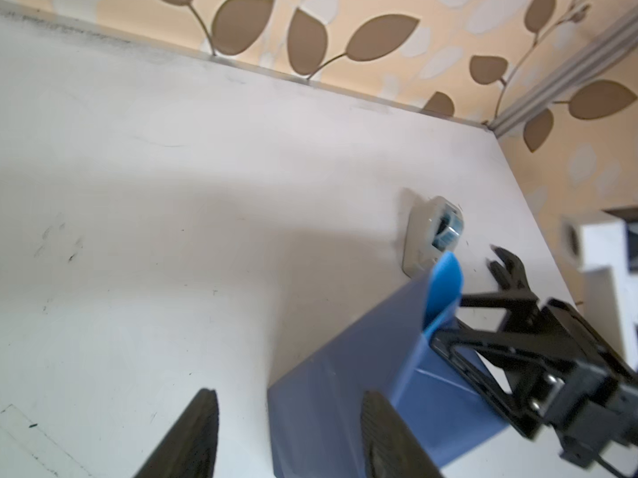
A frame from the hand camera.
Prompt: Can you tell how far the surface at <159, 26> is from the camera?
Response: Roughly 0.385 meters

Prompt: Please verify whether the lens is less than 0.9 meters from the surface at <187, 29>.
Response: Yep

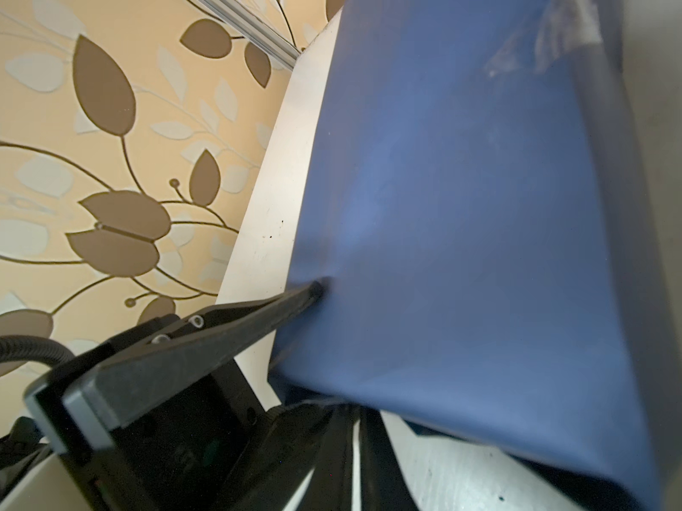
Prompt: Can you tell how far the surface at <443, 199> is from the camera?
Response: Roughly 0.072 meters

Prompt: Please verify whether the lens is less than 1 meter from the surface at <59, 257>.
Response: Yep

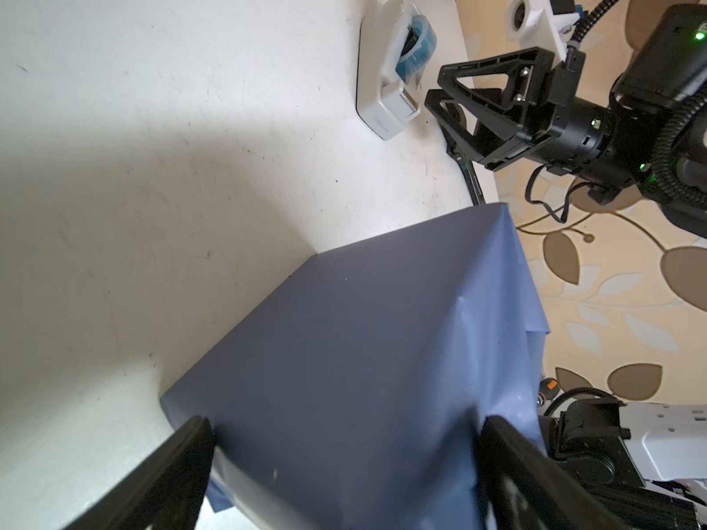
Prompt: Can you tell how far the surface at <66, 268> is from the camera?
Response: Roughly 0.119 meters

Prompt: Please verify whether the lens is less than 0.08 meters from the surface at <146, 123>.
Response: Nope

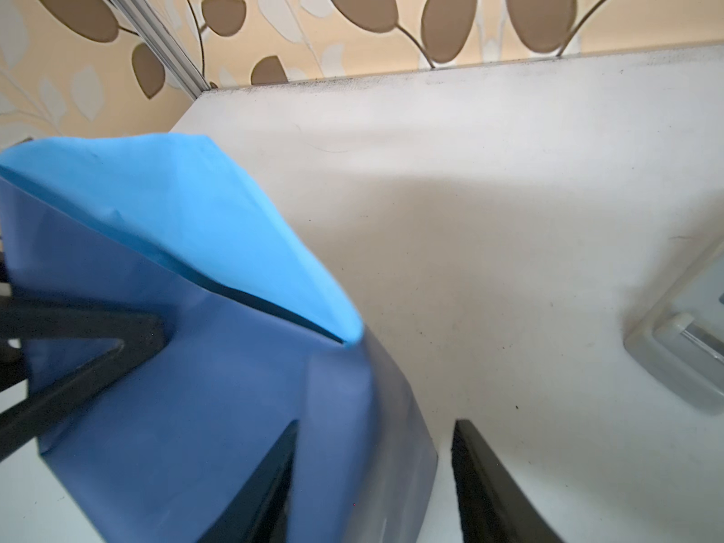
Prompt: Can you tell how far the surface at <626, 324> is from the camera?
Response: Roughly 0.191 meters

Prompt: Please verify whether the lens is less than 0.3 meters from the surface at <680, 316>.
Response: Yep

